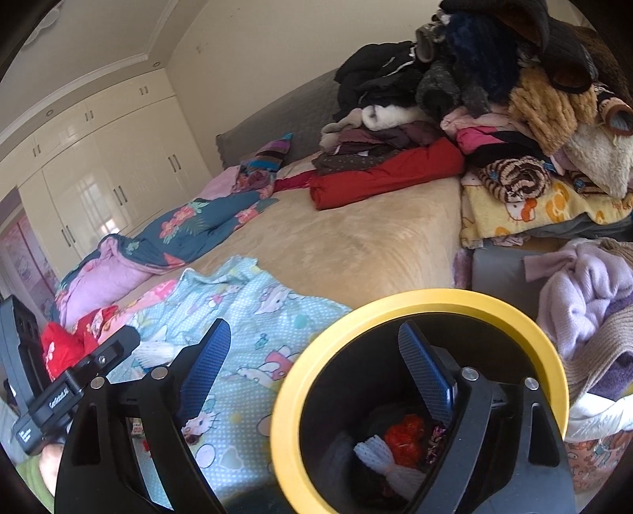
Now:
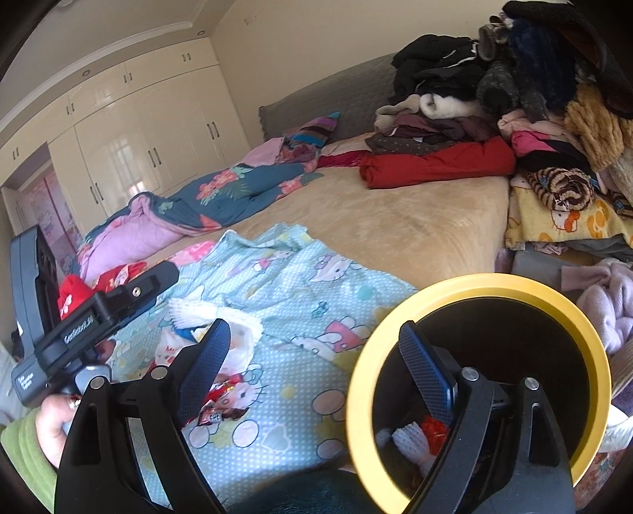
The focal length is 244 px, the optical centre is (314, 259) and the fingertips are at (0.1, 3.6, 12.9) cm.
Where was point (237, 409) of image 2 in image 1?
[195, 435]
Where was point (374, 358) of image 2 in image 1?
[298, 386]
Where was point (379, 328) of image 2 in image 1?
[303, 357]
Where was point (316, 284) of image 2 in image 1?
[259, 317]
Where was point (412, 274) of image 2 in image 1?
[349, 296]
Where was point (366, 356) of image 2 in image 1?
[288, 385]
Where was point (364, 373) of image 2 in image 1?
[287, 401]
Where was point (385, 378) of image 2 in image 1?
[316, 403]
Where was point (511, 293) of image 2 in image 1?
[449, 308]
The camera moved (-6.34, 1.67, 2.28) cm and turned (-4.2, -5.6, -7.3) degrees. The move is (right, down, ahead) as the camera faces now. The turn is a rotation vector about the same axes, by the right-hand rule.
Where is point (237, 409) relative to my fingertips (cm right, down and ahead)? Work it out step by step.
Match in image 1: (195, 435)
Lens distortion: too large to triangulate
Estimated depth: about 22.2 cm
Right of the camera: about -8.6 cm
Down from the camera: about 16.6 cm
Offset = (right, down, depth) - fingertips = (-8.6, 16.6, 22.2) - (0.1, 3.6, 12.9) = (-8.7, 13.0, 9.3) cm
Would closing now pinch that exact spot? no
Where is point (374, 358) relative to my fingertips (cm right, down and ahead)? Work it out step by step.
Match in image 1: (298, 386)
Lens distortion: too large to triangulate
Estimated depth: about 19.7 cm
Right of the camera: about 5.3 cm
Down from the camera: about 8.7 cm
Offset = (right, down, depth) - fingertips = (5.3, 8.7, 19.7) - (0.1, 3.6, 12.9) = (5.2, 5.1, 6.8) cm
Would closing now pinch that exact spot? no
